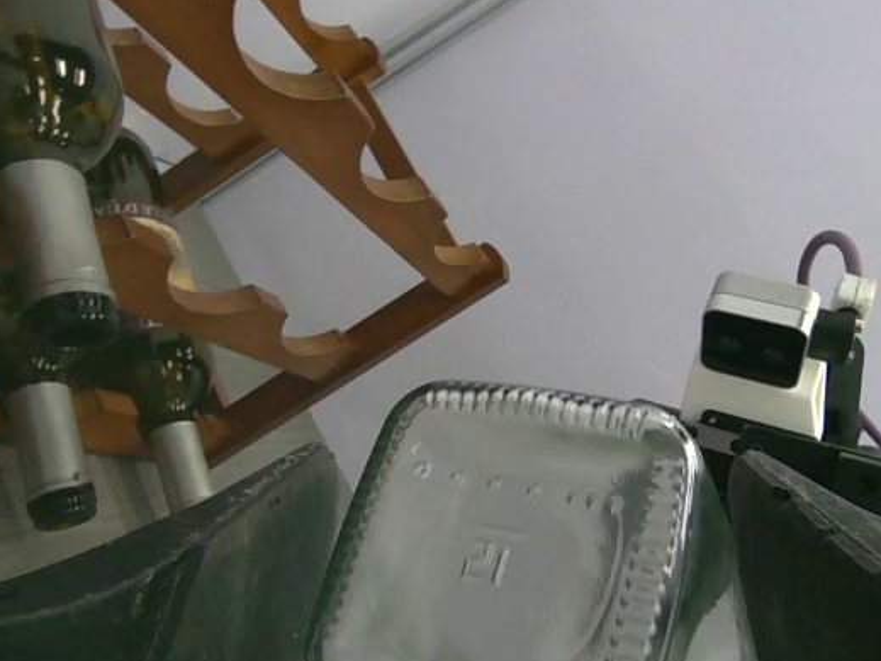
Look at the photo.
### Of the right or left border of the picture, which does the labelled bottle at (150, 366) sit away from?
right

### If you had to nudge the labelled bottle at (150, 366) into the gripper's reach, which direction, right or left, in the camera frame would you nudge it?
right

